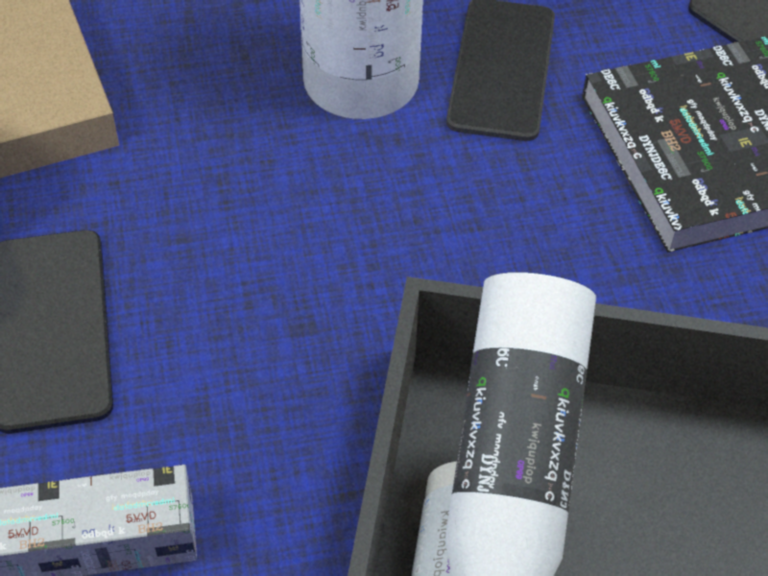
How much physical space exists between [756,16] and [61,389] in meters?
0.608

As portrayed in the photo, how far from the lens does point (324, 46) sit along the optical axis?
3.102 feet

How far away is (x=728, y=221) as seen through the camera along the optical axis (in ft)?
3.001

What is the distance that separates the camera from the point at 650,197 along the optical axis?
93.2 centimetres

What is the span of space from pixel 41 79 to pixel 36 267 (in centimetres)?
15.4

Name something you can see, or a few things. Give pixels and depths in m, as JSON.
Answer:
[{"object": "phone", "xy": [53, 332], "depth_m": 0.863}]

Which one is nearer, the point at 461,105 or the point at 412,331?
the point at 412,331

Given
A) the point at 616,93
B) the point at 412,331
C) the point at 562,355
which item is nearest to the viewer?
the point at 562,355

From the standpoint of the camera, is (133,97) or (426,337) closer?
(426,337)

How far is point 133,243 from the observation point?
91.8cm

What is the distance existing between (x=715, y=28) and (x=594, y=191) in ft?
0.658

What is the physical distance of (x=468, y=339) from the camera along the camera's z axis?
83.7 cm

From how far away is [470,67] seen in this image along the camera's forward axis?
1015mm

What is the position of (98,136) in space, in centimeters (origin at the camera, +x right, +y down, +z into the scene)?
(-20.5, -10.8, 95.7)

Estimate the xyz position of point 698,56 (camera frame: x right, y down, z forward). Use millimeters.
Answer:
(236, -174, 1003)

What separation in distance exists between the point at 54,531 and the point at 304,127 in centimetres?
37.3

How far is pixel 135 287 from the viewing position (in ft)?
2.939

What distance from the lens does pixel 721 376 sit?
0.824m
